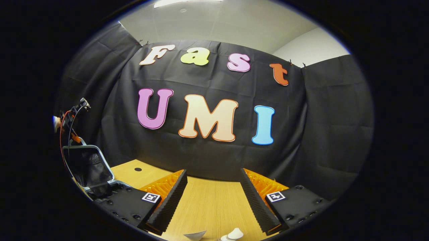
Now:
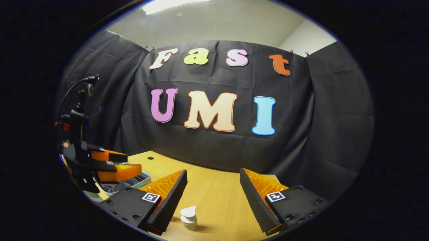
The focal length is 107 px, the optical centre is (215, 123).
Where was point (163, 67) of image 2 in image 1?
[155, 64]
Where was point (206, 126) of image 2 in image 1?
[204, 135]
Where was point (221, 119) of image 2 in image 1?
[221, 129]
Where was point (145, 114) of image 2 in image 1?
[130, 118]
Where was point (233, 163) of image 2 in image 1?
[231, 173]
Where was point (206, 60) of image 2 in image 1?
[206, 61]
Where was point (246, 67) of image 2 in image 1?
[248, 73]
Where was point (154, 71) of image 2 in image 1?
[145, 68]
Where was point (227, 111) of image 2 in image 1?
[228, 120]
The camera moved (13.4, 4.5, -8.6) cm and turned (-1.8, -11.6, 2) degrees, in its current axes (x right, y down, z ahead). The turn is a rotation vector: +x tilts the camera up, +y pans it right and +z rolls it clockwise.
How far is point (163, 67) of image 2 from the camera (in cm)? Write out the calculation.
In image 1: (155, 64)
Lens distortion: too large to triangulate
Estimated depth: about 86.7 cm
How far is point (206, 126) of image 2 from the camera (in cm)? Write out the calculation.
In image 1: (204, 135)
Lens distortion: small
Corrected for the turn = (204, 135) rotated by (1.8, 11.6, -2) degrees = (226, 132)
Parallax in x = 226 - 206 = 20 px
Pixels from centre = 226 - 215 = 11 px
Depth = (focal length * move right - pixels from centre * move ahead) / parallax = (107 * 13.4 - 11 * (-8.6)) / 20 = (1433.8 - (-94.6)) / 20 = 1528.4 / 20 = 76.4 cm
